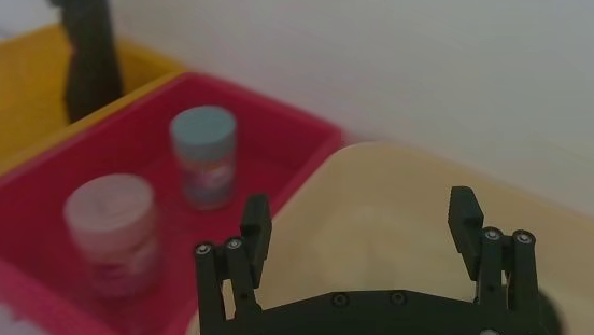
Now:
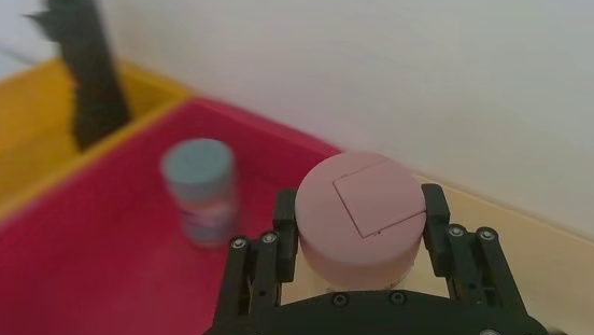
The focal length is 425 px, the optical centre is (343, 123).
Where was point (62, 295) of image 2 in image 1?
[63, 251]
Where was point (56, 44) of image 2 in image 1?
[58, 10]
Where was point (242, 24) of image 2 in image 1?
[248, 1]
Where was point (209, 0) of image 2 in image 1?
out of view
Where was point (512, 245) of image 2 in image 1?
[488, 206]
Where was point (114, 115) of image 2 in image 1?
[108, 87]
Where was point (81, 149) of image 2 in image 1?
[71, 118]
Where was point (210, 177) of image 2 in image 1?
[217, 139]
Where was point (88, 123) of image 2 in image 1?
[83, 91]
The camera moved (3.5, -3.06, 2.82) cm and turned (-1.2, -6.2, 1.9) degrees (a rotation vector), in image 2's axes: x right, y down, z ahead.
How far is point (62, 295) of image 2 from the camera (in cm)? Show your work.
In image 1: (63, 251)
Lens distortion: small
Without the rotation = (63, 251) rotated by (1.2, 6.2, -1.9) degrees = (130, 242)
Disparity in x = 130 - 62 = 68 px
Pixels from centre = 130 - 343 = -213 px
Depth = (focal length * move right - pixels from centre * move ahead) / disparity = (425 * 3.5 - (-213) * 2.82) / 68 = (1487.5 - (-600.66)) / 68 = 2088.16 / 68 = 30.7 cm
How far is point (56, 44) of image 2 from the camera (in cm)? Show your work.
In image 1: (58, 10)
Lens distortion: small
Without the rotation = (58, 10) rotated by (1.2, 6.2, -1.9) degrees = (116, 16)
Disparity in x = 116 - 56 = 60 px
Pixels from centre = 116 - 343 = -227 px
Depth = (focal length * move right - pixels from centre * move ahead) / disparity = (425 * 3.5 - (-227) * 2.82) / 60 = (1487.5 - (-640.14)) / 60 = 2127.64 / 60 = 35.5 cm
